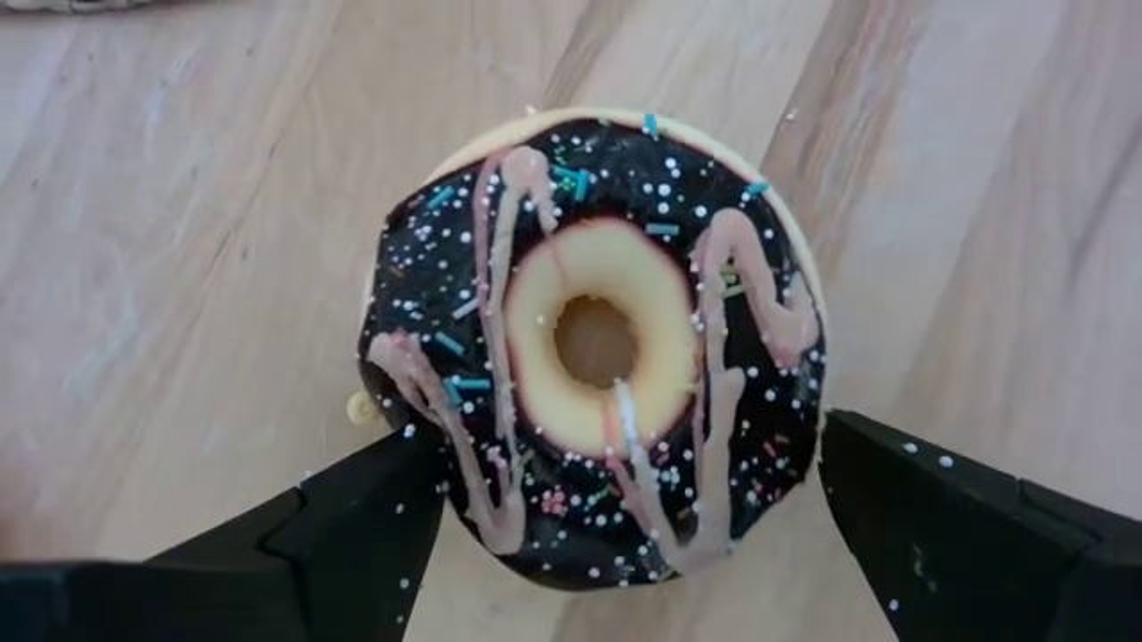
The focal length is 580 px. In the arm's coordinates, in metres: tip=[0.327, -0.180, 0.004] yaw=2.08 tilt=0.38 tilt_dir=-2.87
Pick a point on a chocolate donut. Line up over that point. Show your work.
Chocolate donut: pixel (595, 348)
Spot straight below the gripper: (629, 428)
Gap right in the image ≈ -0.007 m
Gap up in the image ≈ 0.016 m
Image right, in the arm's axes = (cos(yaw), sin(yaw)) = (cos(2.08), sin(2.08)) = (-0.487, 0.873)
Image up, in the arm's axes = (-sin(yaw), cos(yaw)) = (-0.873, -0.487)
Move = gap right × image right + gap up × image up = -0.007 × (-0.487, 0.873) + 0.016 × (-0.873, -0.487) = (-0.011, -0.014) m
Target = tip + move = (0.327, -0.180) + (-0.011, -0.014) = (0.316, -0.194) m
Length of the move = √((-0.011)² + (-0.014)²) = 0.018 m
Lined up to begin with (within 0.02 m)? 0.018 < 0.02, so yes
